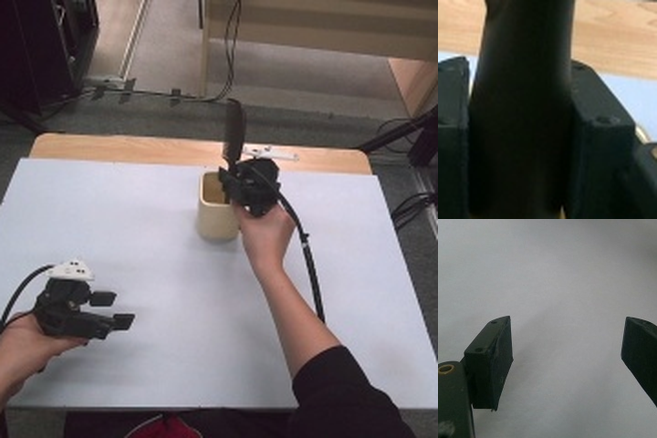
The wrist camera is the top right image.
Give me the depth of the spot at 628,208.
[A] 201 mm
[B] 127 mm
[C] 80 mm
C
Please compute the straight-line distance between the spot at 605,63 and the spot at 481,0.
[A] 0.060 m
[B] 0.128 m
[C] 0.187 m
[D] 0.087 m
B
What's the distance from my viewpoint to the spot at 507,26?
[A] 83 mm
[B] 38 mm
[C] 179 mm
A
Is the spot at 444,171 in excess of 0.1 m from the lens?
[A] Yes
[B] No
B
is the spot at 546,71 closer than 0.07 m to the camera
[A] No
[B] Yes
A
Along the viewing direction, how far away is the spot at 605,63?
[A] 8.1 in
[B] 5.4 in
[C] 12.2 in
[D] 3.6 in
C
